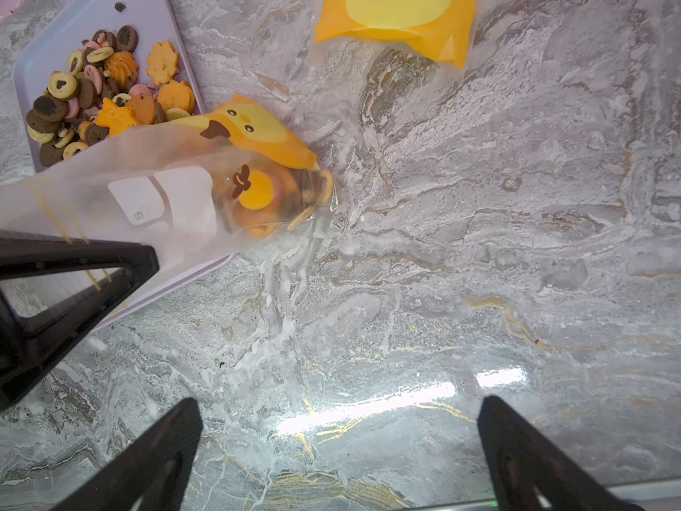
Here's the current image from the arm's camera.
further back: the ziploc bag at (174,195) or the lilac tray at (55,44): lilac tray
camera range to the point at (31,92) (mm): 397
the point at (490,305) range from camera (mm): 241
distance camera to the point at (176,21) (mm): 329
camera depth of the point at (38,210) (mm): 128
